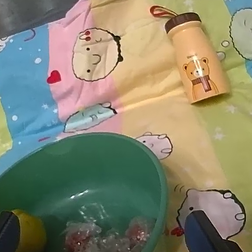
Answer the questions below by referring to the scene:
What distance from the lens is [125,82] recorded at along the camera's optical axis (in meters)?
0.476

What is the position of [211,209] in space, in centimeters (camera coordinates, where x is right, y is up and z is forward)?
(8.7, -8.2, 25.2)

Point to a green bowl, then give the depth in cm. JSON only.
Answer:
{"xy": [161, 185], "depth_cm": 19.6}

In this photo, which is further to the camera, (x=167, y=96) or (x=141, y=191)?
(x=167, y=96)

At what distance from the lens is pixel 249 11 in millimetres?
442

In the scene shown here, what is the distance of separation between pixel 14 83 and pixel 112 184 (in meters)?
0.317

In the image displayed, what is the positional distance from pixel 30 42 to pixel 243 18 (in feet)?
1.358

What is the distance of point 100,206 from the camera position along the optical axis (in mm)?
296

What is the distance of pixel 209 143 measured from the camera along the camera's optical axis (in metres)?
0.337

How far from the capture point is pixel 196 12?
1.449 feet

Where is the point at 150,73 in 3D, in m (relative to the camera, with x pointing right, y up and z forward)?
(0.044, 0.093, 0.472)

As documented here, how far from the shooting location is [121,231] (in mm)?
264

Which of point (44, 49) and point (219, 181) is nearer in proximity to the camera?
point (219, 181)

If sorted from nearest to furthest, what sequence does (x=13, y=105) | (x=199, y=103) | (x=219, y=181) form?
1. (x=219, y=181)
2. (x=199, y=103)
3. (x=13, y=105)

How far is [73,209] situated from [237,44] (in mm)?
390

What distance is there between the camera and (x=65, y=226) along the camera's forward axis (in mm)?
288

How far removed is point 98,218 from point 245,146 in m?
0.198

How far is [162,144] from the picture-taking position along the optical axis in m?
0.363
